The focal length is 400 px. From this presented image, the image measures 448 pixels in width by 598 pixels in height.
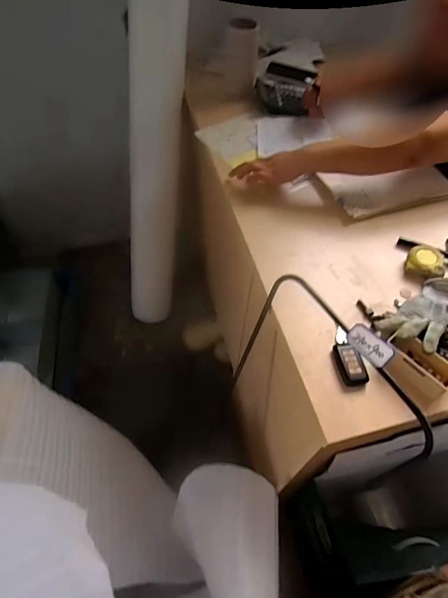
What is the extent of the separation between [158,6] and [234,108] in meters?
0.29

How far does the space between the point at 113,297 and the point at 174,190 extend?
1.847 feet

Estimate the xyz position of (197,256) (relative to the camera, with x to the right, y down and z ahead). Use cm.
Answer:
(-9.3, -15.2, 140.3)

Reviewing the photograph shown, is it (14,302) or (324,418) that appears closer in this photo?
(324,418)

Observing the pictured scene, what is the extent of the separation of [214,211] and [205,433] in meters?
0.75

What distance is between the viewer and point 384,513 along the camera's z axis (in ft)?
3.58

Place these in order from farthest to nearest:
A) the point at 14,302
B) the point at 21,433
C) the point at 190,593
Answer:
the point at 14,302
the point at 190,593
the point at 21,433

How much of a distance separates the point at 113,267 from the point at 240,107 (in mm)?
820

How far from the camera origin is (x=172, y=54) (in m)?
1.04

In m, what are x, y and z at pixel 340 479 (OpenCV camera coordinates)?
(0.252, 0.389, 0.853)

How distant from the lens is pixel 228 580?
2.093 ft

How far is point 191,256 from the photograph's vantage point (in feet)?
4.65

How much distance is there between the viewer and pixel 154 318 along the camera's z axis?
1539 millimetres

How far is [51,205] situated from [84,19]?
0.69 metres

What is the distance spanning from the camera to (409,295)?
0.72 m

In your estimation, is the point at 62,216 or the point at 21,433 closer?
the point at 21,433

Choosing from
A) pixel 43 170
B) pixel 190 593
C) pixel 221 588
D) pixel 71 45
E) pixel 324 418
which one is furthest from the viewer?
pixel 43 170

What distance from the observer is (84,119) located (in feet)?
5.16

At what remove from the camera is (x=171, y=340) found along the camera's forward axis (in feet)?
5.07

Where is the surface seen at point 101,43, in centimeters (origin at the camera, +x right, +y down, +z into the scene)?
(-45.3, -94.3, 146.1)

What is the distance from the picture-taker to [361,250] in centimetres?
79.3

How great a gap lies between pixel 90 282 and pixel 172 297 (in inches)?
13.08

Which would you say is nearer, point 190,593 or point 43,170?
point 190,593
